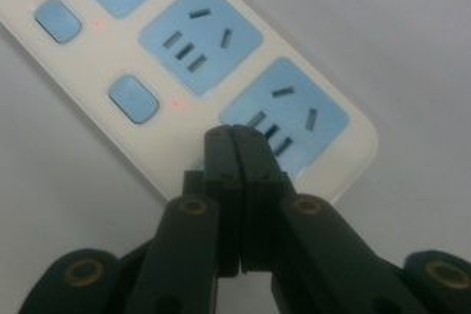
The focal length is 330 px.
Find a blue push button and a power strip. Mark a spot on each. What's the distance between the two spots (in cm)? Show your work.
Blue push button: at (57, 19), depth ≈ 12.4 cm
Power strip: at (172, 65), depth ≈ 12.1 cm
Gap in the image plane ≈ 4.7 cm
Depth gap = 12.4 − 12.1 = 0.3 cm
Distance = √(gap in the image plane² + depth gap²) = √(4.7² + 0.3²) = 4.7 cm
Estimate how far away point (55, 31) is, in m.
0.123
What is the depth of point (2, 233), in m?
0.139
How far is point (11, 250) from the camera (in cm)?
13.8
